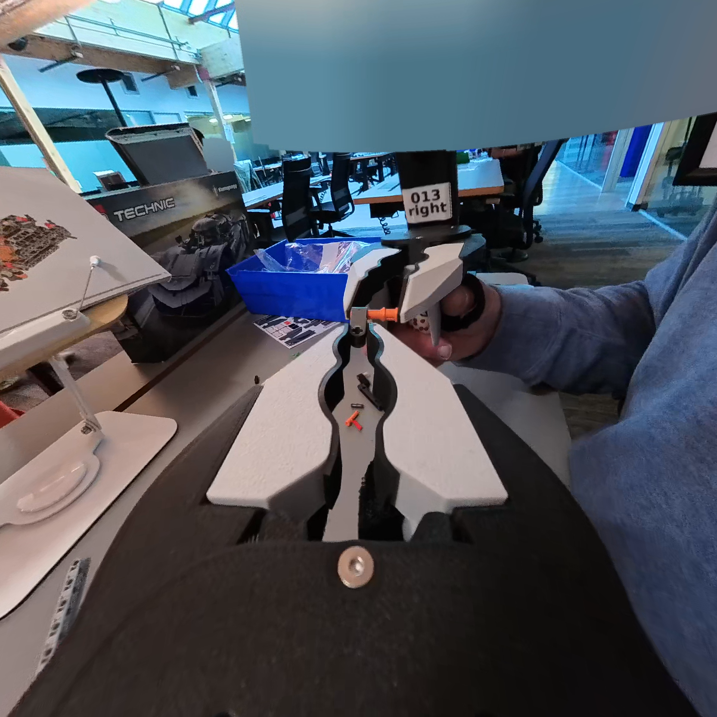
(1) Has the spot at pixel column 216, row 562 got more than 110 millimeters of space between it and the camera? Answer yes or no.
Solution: no
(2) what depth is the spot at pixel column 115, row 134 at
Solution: Roughly 636 millimeters from the viewpoint.
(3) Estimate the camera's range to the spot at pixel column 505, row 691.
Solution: I'd say 38 millimeters.
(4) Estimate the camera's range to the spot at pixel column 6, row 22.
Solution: About 3888 millimeters.
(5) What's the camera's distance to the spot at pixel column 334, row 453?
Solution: It's roughly 74 millimeters from the lens.
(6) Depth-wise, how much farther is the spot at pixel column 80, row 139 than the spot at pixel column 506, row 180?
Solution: Approximately 2583 millimeters.
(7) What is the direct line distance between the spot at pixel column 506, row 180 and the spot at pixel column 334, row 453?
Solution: Approximately 2818 millimeters.
